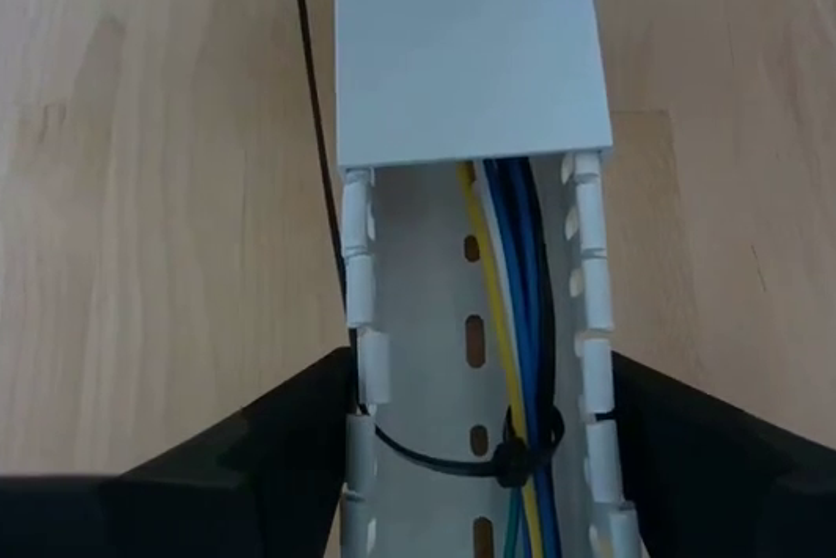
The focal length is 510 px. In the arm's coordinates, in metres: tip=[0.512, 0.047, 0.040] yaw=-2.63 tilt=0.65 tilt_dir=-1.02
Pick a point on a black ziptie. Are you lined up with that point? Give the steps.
Black ziptie: at (516, 461)
Where the gripper would land, going straight down: (476, 382)
Offset right in the image ≈ 0.008 m
Offset up in the image ≈ -0.019 m
Image right, in the arm's axes = (cos(yaw), sin(yaw)) = (cos(-2.63), sin(-2.63)) = (-0.872, -0.490)
Image up, in the arm's axes = (-sin(yaw), cos(yaw)) = (0.490, -0.872)
Move = offset right × image right + offset up × image up = 0.008 × (-0.872, -0.490) + (-0.019) × (0.490, -0.872) = (-0.016, 0.013) m
New position = tip + move = (0.512, 0.047) + (-0.016, 0.013) = (0.496, 0.060) m
Distance to move = √((-0.016)² + 0.013²) = 0.021 m
Lined up (within 0.02 m)? 0.021 ≥ 0.02, so no
